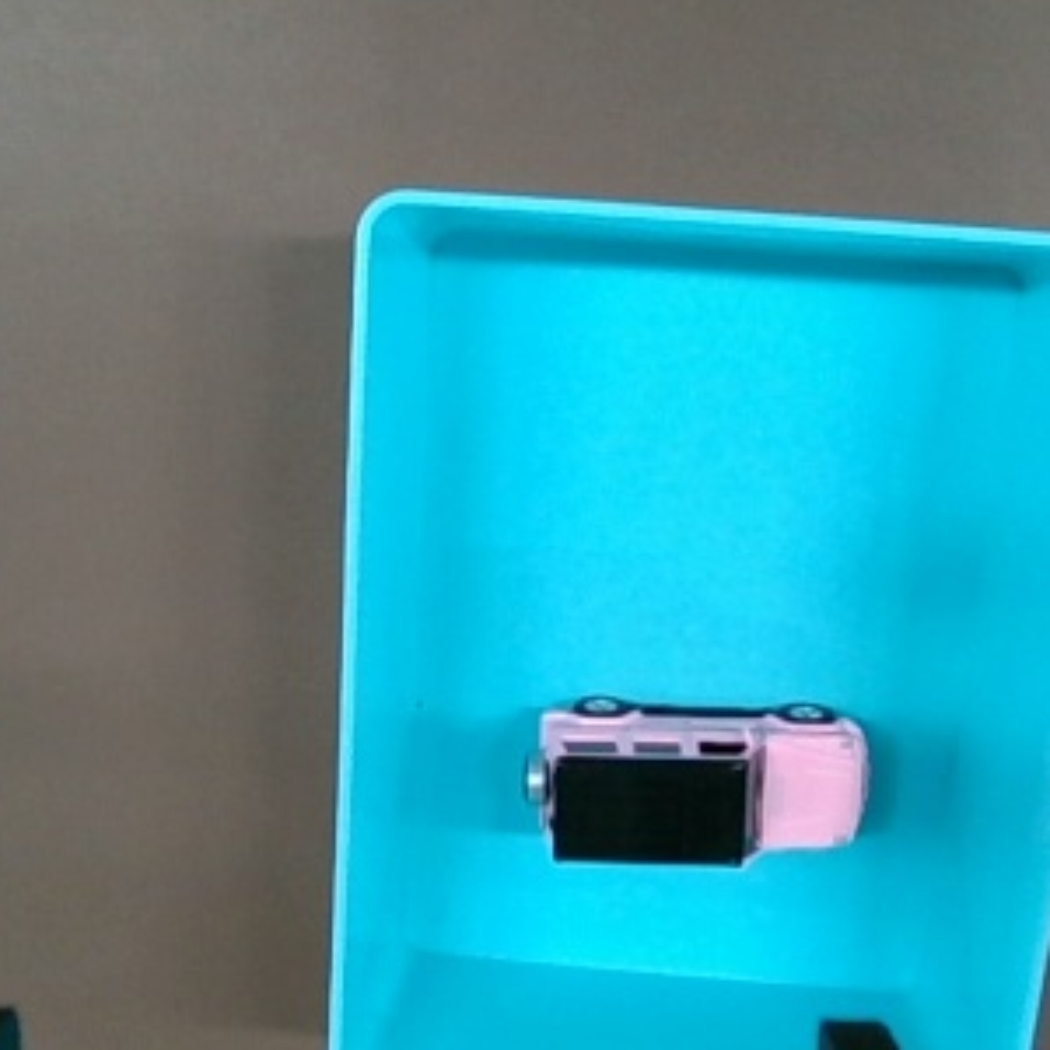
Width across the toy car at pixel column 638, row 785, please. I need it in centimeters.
Approximately 5.9 centimeters
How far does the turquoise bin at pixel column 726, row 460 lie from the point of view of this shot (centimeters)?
Approximately 51.6 centimeters
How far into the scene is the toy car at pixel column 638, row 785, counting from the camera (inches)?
Approximately 19.5 inches
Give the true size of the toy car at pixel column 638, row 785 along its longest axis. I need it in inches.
Approximately 5.1 inches
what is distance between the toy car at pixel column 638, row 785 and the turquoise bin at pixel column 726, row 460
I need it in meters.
Approximately 0.127 meters
